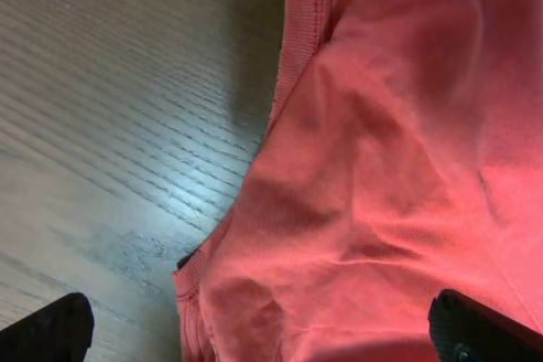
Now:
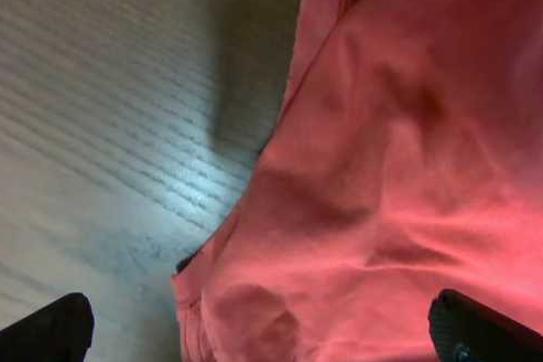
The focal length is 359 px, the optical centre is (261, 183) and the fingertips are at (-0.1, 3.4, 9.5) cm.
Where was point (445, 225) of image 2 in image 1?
[406, 224]
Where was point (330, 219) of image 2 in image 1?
[309, 219]
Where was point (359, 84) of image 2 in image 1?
[332, 107]
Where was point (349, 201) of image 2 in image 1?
[324, 204]
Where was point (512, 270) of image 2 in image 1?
[464, 263]
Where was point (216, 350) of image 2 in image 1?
[212, 336]
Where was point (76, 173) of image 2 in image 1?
[90, 182]
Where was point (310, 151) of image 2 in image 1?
[291, 163]
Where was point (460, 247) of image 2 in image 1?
[419, 244]
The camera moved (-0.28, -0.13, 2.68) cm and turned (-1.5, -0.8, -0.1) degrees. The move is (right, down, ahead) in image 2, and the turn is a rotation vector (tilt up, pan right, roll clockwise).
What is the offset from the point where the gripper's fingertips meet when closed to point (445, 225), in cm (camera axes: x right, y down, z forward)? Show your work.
Match in image 1: (406, 224)
Lens distortion: small
Corrected for the turn = (406, 224) rotated by (1.5, 0.8, 0.1) degrees = (411, 215)
Shift in x = 411 - 445 = -34 px
Pixels from centre = 411 - 261 = 150 px
Depth = (focal length × move right - pixels from centre × move ahead) / shift = (359 × (-0.28) - 150 × 2.68) / (-34) = (-100.52 - 402) / (-34) = -502.52 / (-34) = 14.8 cm
Right of the camera = (x - centre x) × depth / focal length = (445 - 261) × 14.8 / 359 = 7.6 cm
Down from the camera = (y - centre y) × depth / focal length = (225 - 183) × 14.8 / 359 = 1.7 cm
Offset = (right, down, depth) - fingertips = (7.6, 1.7, 14.8) - (-0.1, 3.4, 9.5) = (7.7, -1.7, 5.3) cm
Would the fingertips close on that exact spot? no
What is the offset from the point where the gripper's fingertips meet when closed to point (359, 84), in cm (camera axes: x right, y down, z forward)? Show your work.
Match in image 1: (332, 107)
Lens distortion: small
Corrected for the turn = (332, 107) rotated by (1.5, 0.8, 0.1) degrees = (338, 97)
Shift in x = 338 - 359 = -21 px
Pixels from centre = 338 - 261 = 77 px
Depth = (focal length × move right - pixels from centre × move ahead) / shift = (359 × (-0.28) - 77 × 2.68) / (-21) = (-100.52 - 206.36) / (-21) = -306.88 / (-21) = 14.6 cm
Right of the camera = (x - centre x) × depth / focal length = (359 - 261) × 14.6 / 359 = 4.0 cm
Down from the camera = (y - centre y) × depth / focal length = (84 - 183) × 14.6 / 359 = -4.0 cm
Offset = (right, down, depth) - fingertips = (4.0, -4.0, 14.6) - (-0.1, 3.4, 9.5) = (4.1, -7.4, 5.1) cm
Would the fingertips close on that exact spot? no
